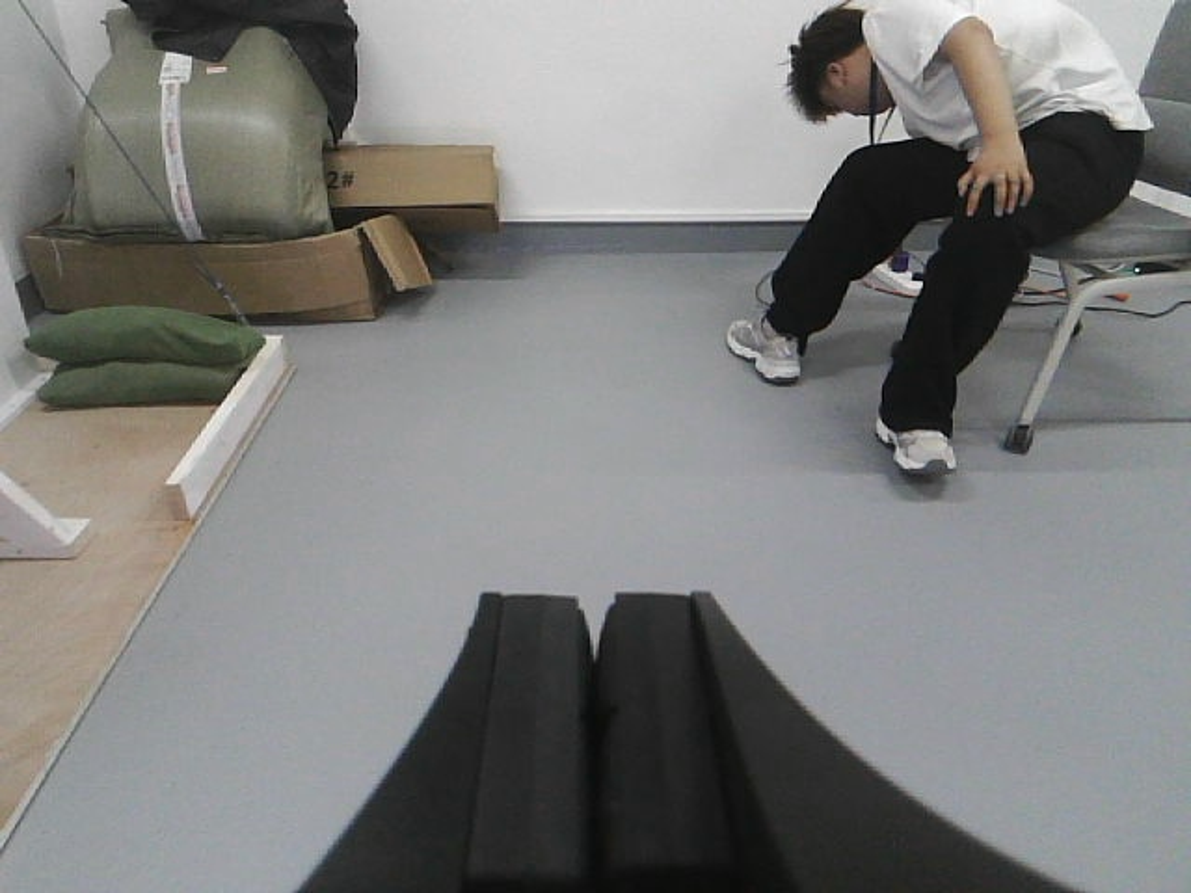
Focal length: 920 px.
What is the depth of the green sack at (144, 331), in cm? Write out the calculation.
Physical size ≈ 11.9 cm
Edges: (144, 307), (144, 359)
Apparent size = 359 − 307 = 52 px
Depth = focal length × physical size / apparent size = 920 × 11.9 / 52 = 210.5 cm
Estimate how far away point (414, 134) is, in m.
2.865
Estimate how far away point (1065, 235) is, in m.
1.800
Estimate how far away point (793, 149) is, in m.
2.884
